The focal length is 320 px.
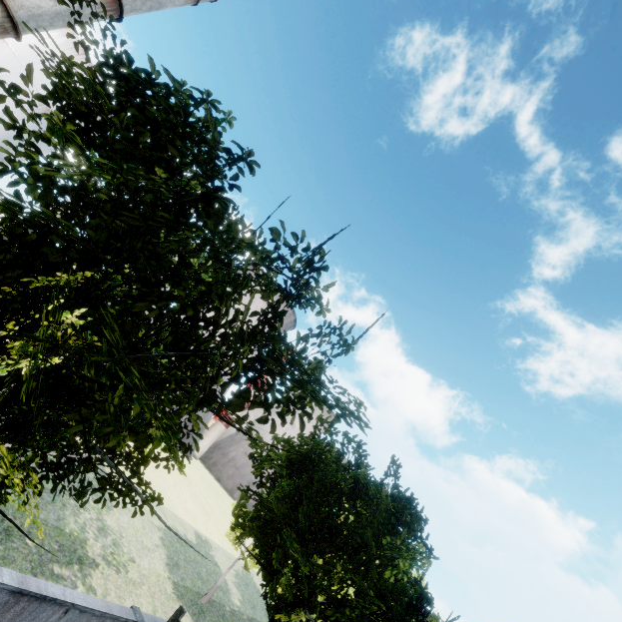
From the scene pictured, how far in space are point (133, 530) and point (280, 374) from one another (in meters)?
18.7

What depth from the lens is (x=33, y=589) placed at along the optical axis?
254 cm

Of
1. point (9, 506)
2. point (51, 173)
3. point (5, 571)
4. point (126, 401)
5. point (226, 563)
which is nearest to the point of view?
point (5, 571)

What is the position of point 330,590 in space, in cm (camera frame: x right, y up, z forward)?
(75, -1049, 1197)

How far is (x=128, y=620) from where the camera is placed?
10.7 feet

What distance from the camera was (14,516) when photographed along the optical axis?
33.0 feet

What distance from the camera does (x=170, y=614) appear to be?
13.5 metres

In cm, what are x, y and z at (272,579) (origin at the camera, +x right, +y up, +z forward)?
(-157, -1078, 1282)

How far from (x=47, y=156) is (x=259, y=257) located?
4643 mm

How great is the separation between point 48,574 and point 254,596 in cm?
2549

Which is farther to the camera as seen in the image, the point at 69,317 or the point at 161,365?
the point at 161,365

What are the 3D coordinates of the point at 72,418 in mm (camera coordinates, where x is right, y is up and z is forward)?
(-3056, -1380, 4121)

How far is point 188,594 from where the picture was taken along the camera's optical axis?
1658 cm

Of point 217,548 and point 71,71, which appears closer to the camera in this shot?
point 71,71

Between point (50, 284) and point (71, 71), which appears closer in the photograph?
point (71, 71)

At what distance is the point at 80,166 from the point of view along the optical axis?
4.29m

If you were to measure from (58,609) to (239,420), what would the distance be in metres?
2.04

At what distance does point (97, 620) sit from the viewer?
301 cm

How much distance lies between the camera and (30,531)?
10147 millimetres

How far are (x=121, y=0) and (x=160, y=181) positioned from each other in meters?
49.1

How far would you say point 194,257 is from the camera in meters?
4.68

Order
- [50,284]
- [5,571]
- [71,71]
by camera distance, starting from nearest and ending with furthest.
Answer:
[5,571]
[71,71]
[50,284]

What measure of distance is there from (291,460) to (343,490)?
227cm
